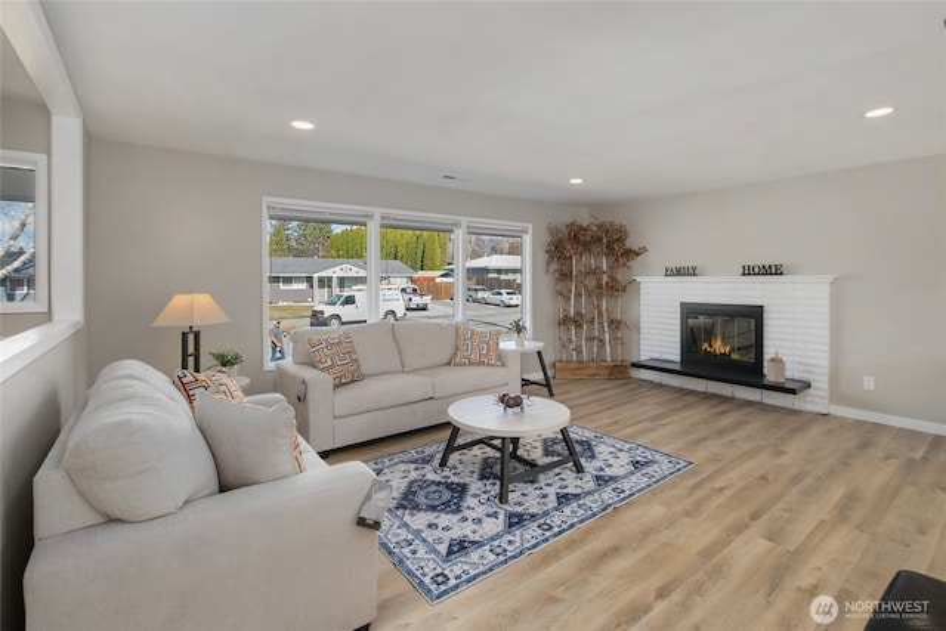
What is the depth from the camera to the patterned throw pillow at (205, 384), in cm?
233.2
